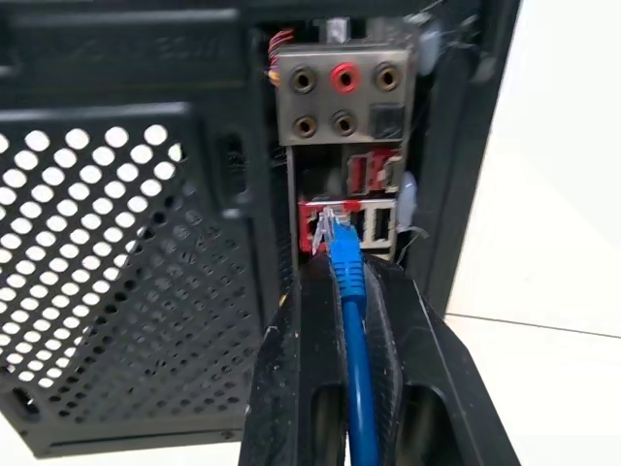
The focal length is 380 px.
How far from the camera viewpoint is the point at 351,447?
0.206ft

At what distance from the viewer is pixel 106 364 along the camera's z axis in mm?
154

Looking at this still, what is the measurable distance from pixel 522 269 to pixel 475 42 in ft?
0.620

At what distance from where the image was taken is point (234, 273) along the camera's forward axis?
0.135 metres

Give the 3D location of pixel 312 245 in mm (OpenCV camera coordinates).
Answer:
(3, 4, 132)

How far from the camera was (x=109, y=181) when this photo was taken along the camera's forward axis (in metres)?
0.111

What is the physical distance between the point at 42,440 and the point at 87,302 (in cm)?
9.4

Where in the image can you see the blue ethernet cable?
(354,331)

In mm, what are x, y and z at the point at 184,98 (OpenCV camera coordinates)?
(-32, -36, 102)

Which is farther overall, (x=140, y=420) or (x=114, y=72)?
(x=140, y=420)

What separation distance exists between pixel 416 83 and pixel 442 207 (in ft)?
0.138

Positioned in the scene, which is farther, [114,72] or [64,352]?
[64,352]

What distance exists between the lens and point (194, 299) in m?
0.140

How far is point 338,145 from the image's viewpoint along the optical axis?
0.389 feet

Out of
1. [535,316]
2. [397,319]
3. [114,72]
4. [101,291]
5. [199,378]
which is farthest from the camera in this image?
[535,316]

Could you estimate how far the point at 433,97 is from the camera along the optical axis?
0.109 m

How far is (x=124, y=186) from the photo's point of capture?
0.369 ft

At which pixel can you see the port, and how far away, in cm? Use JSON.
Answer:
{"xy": [315, 216], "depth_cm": 12.8}

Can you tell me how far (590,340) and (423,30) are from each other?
24.1 cm
